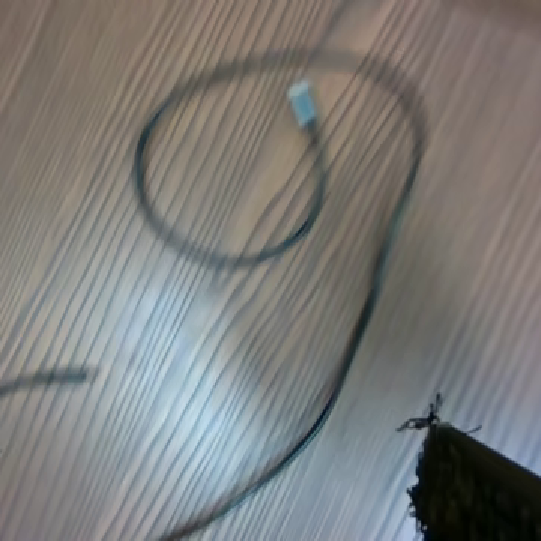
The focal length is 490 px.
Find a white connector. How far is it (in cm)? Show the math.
Location: (299, 98)
Edges: (296, 82), (307, 126)
Apparent size = sqrt((307 - 296)^2 + (126 - 82)^2) = 45 px
Real size ≈ 3.3 cm
Depth = focal length * real size / apparent size = 490 * 3.3 / 45 = 35.9 cm
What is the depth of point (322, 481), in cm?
32.5
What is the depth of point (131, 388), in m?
0.343
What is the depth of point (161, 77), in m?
0.360
